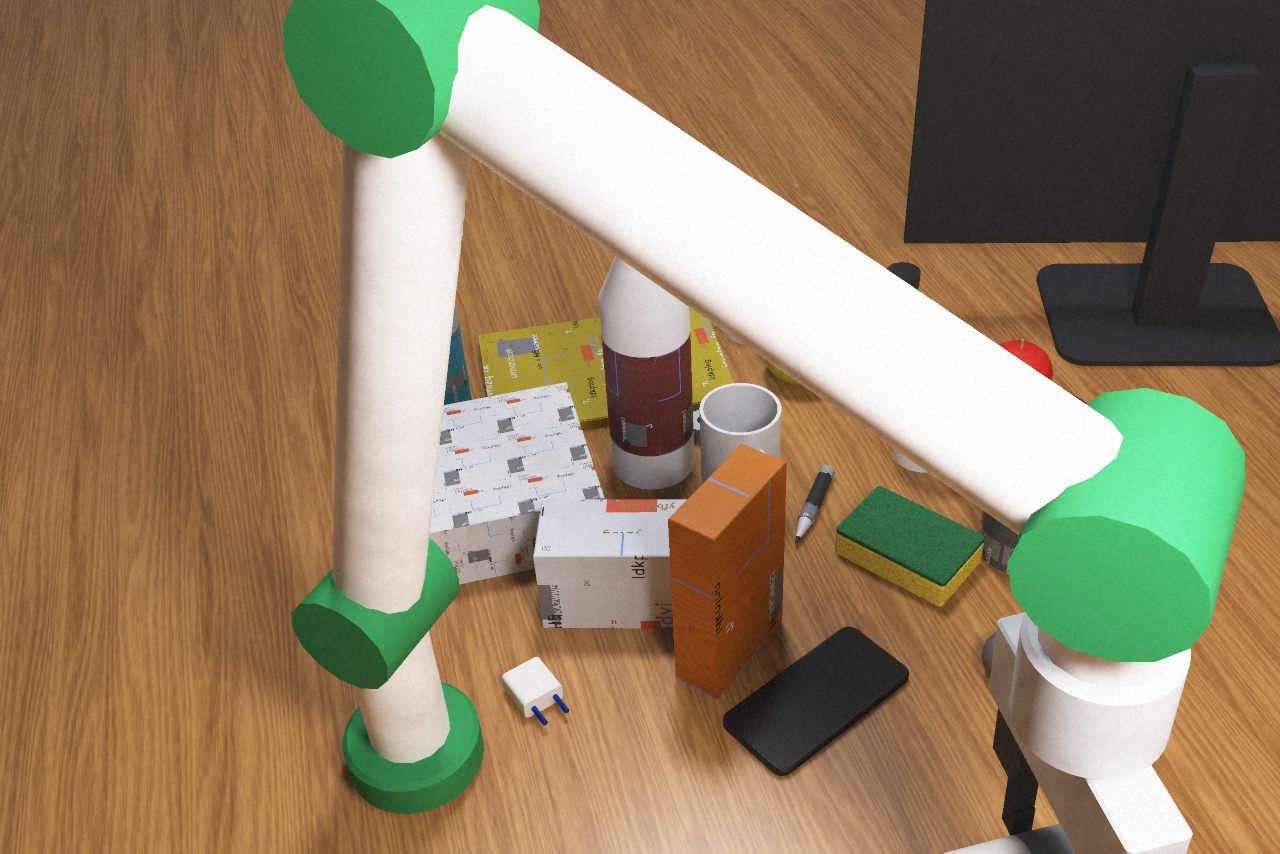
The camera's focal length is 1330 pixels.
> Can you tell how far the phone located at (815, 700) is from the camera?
That's 100.4 cm.
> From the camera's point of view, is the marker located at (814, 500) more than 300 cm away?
no
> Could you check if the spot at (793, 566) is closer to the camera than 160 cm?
yes
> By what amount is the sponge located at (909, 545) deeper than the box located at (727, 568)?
It's 14.8 cm farther away.
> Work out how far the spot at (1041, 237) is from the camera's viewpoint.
I'd say 130.8 cm.
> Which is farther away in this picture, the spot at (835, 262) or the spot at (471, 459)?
The spot at (471, 459), it's more distant.
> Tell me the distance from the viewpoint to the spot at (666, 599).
Roughly 105.3 cm.
